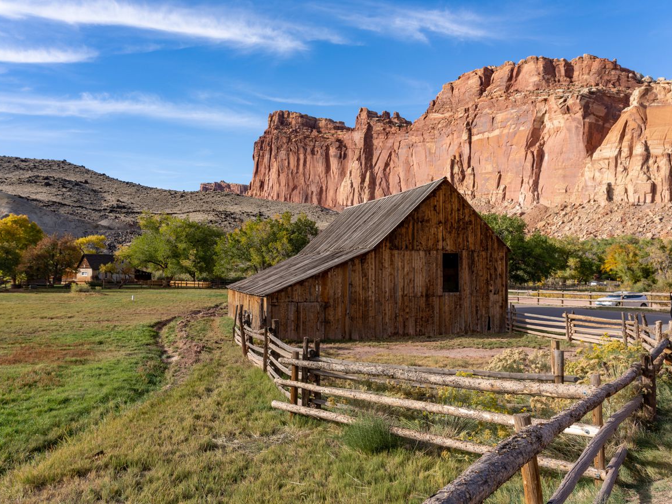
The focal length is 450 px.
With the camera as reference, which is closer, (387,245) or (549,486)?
(549,486)

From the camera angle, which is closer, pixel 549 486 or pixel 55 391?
pixel 549 486

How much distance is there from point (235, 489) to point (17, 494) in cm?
256

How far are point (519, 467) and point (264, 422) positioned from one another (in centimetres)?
552

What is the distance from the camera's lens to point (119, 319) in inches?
952

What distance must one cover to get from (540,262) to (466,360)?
128 feet

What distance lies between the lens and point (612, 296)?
114ft

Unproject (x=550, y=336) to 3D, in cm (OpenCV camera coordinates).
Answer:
(890, 351, 1896)

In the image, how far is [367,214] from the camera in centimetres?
2504

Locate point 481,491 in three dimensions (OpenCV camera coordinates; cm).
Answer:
(79, 129, 246)

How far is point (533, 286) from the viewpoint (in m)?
60.1

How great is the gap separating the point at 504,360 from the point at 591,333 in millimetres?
9622

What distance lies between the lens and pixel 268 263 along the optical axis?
170ft

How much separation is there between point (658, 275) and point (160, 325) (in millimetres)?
47208

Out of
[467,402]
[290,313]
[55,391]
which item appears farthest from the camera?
[290,313]

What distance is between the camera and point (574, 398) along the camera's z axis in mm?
5300

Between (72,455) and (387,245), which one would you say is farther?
(387,245)

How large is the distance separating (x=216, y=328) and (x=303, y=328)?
18.7 ft

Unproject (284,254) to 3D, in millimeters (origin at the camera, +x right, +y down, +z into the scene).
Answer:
(-5885, 340, 51052)

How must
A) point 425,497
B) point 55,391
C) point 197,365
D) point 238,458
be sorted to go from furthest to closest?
point 197,365 → point 55,391 → point 238,458 → point 425,497

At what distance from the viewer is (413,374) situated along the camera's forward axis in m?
6.68

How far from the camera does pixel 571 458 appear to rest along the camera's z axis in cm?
579

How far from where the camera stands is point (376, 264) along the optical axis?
1878cm
